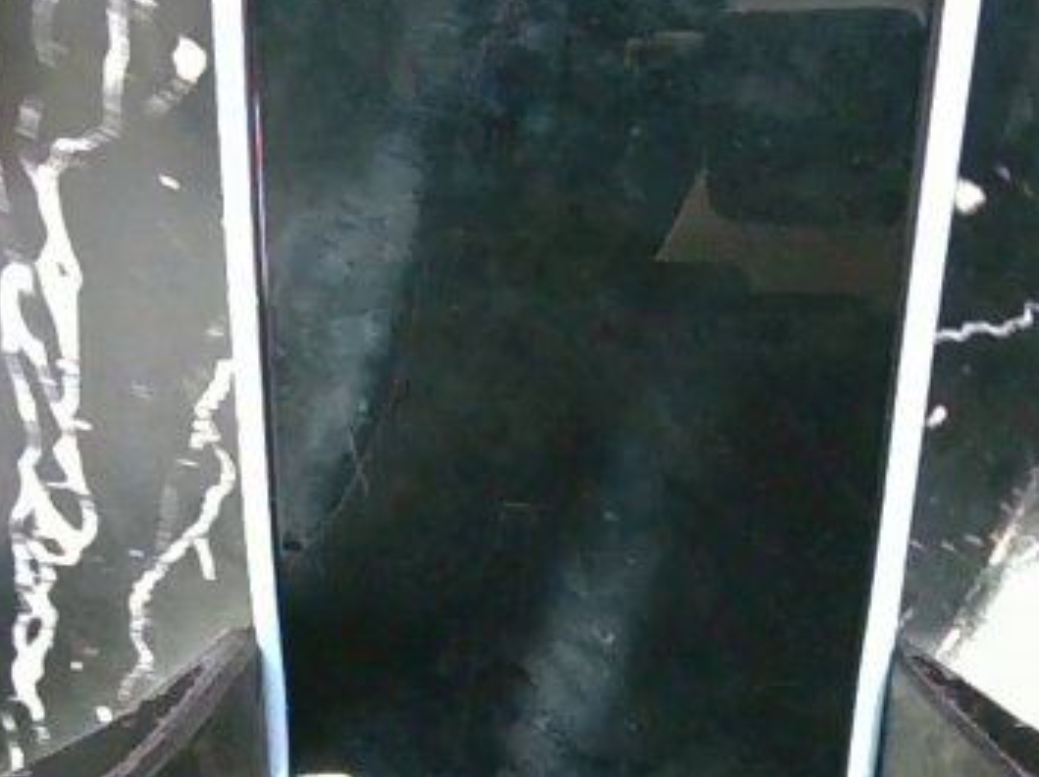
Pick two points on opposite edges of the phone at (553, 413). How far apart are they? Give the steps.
Real size ~ 7.4 cm
Edges: (239, 413), (922, 413)
Size in pixels = 922 - 239 = 683 px
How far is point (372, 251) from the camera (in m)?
0.12
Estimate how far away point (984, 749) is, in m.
0.10
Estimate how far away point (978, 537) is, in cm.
18.3
